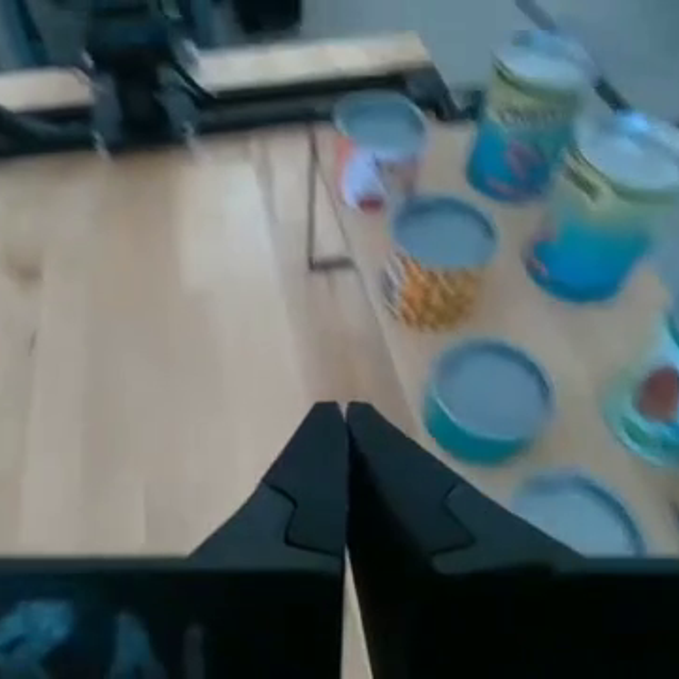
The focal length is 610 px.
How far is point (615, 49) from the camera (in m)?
2.505
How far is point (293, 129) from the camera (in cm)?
76.5
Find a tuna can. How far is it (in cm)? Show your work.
Pixel: (487, 404)
Endpoints: (429, 382), (545, 421)
Apparent size = √((545 − 429)² + (421 − 382)²) = 122 px
Physical size ≈ 6.2 cm
Distance from the camera = focal length × physical size ÷ apparent size = 610 × 6.2 ÷ 122 = 31.0 cm
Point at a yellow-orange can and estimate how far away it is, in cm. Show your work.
Pixel: (446, 238)
Endpoints: (428, 329), (449, 197)
Apparent size = √((449 − 428)² + (329 − 197)²) = 134 px
Physical size ≈ 8.3 cm
Distance from the camera = focal length × physical size ÷ apparent size = 610 × 8.3 ÷ 134 = 37.8 cm
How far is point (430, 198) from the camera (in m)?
0.379
